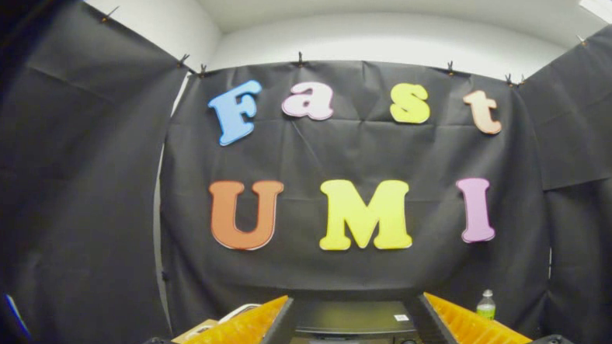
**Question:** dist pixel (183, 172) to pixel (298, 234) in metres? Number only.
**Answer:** 0.611

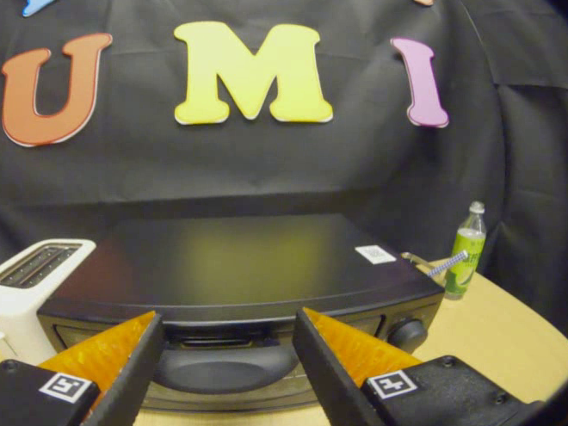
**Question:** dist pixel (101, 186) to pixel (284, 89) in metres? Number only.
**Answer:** 0.456

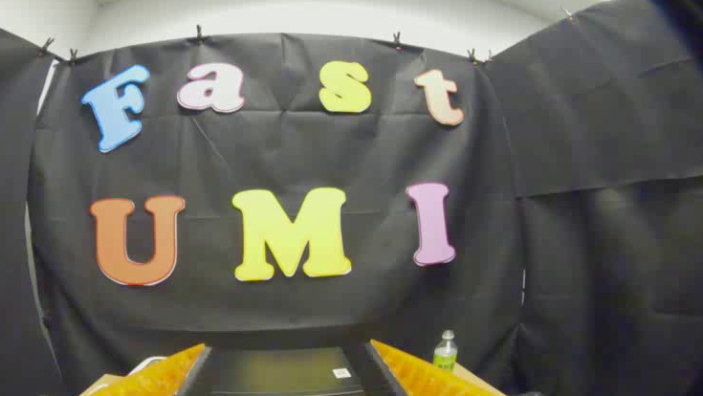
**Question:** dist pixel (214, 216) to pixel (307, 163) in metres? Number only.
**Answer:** 0.360

